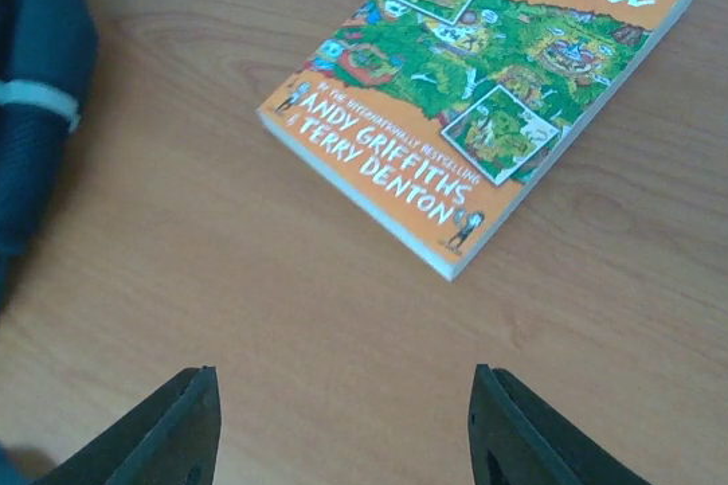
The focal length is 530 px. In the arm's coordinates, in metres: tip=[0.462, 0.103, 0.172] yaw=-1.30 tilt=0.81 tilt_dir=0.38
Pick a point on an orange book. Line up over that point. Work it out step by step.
Orange book: pixel (513, 77)
Spot straight below the gripper: (384, 400)
Offset right in the image ≈ 0.067 m
Offset up in the image ≈ 0.147 m
Image right, in the arm's axes = (cos(yaw), sin(yaw)) = (cos(-1.30), sin(-1.30)) = (0.267, -0.964)
Image up, in the arm's axes = (-sin(yaw), cos(yaw)) = (0.964, 0.267)
Move = offset right × image right + offset up × image up = 0.067 × (0.267, -0.964) + 0.147 × (0.964, 0.267) = (0.160, -0.025) m
Target = tip + move = (0.462, 0.103) + (0.160, -0.025) = (0.622, 0.078) m
Length of the move = √(0.160² + (-0.025)²) = 0.162 m
Already lined up (within 0.02 m)? 0.162 ≥ 0.02, so no
